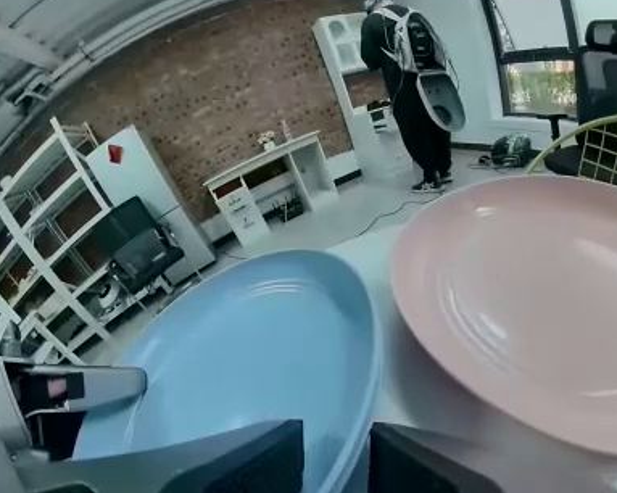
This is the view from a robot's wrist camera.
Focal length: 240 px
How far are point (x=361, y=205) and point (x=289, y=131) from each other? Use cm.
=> 121 centimetres.
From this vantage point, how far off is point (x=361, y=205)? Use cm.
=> 222 centimetres.
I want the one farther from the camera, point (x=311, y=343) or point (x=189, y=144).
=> Point (x=189, y=144).
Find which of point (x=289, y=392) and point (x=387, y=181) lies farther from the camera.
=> Point (x=387, y=181).
